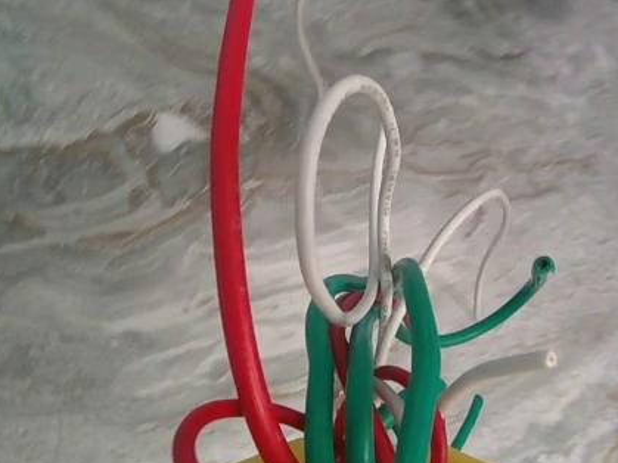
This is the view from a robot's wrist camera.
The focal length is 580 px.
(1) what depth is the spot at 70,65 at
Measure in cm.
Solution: Roughly 23.5 centimetres.
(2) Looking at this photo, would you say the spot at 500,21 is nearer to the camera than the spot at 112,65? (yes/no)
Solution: No.
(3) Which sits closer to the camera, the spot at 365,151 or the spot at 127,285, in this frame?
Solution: The spot at 127,285.
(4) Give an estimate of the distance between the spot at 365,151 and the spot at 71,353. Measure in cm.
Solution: Roughly 15.3 centimetres.
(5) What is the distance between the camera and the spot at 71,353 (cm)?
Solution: Roughly 19.6 centimetres.
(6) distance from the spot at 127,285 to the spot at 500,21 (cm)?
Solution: Roughly 27.6 centimetres.
